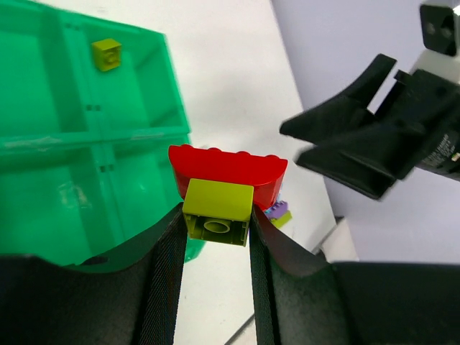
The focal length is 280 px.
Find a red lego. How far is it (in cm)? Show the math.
Position in the image: (241, 168)
Opposite edges: (174, 170), (280, 184)
Size in the image = sqrt((280 - 174)**2 + (184 - 170)**2) = 107 px
Physical size ~ 5.5 cm
Distance from the camera = focal length * physical size / size in the image = 280 * 5.5 / 107 = 14.4 cm
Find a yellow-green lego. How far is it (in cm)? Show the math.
Position in the image: (218, 208)
Opposite edges: (183, 206), (250, 216)
Size in the image = sqrt((250 - 183)**2 + (216 - 206)**2) = 68 px
Physical size ~ 3.1 cm
Distance from the camera = focal length * physical size / size in the image = 280 * 3.1 / 68 = 12.8 cm
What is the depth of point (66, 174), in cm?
33.2
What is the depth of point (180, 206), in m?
0.139
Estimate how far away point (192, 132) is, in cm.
48.8
